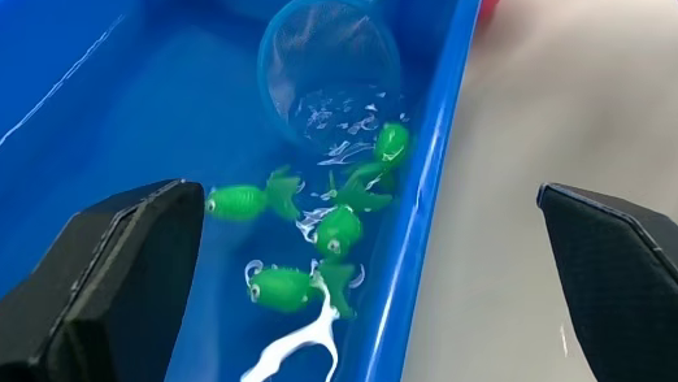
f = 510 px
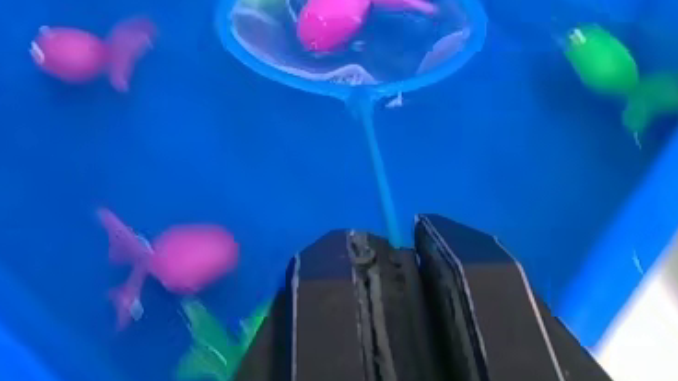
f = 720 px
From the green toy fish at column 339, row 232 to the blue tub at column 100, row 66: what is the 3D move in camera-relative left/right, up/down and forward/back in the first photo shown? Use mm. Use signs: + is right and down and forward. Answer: (-121, -74, 62)
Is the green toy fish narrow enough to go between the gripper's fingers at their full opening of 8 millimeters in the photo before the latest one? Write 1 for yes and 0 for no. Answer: 0
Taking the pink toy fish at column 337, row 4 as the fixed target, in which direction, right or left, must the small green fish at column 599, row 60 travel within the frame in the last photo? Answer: left
